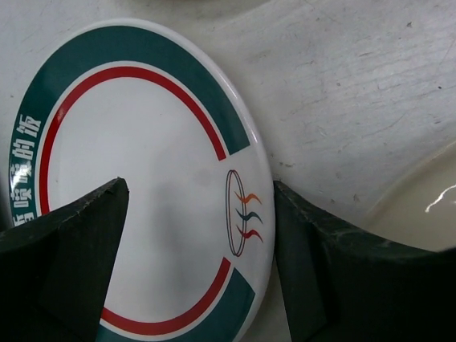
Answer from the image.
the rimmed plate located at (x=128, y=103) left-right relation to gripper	left
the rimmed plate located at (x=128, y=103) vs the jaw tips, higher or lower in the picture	higher
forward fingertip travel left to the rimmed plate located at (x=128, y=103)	2 inches
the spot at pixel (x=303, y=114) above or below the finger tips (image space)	above
